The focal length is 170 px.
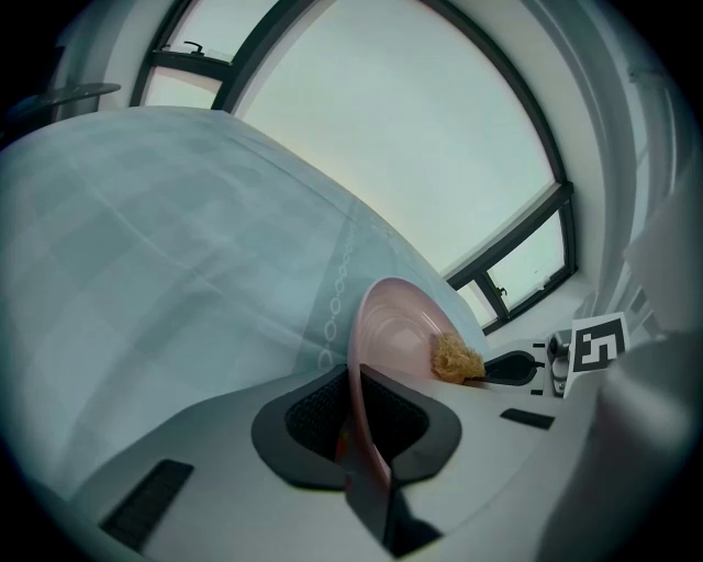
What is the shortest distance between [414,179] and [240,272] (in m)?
0.873

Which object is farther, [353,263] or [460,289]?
[460,289]

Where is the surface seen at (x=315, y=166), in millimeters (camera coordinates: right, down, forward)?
(-170, -565, 698)

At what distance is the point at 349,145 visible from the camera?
632mm

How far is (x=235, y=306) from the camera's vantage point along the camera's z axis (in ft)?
0.297

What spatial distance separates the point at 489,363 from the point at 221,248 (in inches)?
12.10

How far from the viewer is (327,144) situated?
24.86 inches

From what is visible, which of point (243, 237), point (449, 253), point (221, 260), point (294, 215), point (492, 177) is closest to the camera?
point (221, 260)

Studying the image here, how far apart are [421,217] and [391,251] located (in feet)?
2.011

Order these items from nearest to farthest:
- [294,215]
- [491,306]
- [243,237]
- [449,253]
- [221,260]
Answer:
[221,260], [243,237], [294,215], [449,253], [491,306]

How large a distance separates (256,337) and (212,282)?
0.148 feet

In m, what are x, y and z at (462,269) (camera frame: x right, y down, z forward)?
(0.730, -0.089, 0.966)

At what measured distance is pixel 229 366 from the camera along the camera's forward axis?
0.070 metres

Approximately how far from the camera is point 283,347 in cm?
9.7

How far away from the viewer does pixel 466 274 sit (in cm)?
94.6

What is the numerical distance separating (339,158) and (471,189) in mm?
689

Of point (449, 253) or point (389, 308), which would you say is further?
point (449, 253)

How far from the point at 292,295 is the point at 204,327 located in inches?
2.56

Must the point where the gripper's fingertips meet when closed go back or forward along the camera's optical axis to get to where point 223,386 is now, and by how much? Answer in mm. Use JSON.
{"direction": "back", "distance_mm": 47}

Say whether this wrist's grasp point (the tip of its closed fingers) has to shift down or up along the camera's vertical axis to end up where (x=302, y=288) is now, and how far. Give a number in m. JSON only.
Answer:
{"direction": "up", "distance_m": 0.049}

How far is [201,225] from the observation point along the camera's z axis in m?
0.100

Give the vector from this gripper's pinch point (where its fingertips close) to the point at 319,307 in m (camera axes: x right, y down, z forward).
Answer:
(-0.034, -0.033, 0.026)

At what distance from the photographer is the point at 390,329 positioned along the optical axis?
165mm

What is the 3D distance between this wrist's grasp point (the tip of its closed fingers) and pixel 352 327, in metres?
0.033

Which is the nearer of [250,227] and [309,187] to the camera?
[250,227]

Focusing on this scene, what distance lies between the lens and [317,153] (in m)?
0.659

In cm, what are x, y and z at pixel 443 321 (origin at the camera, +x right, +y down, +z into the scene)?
(13.0, 5.4, 21.5)
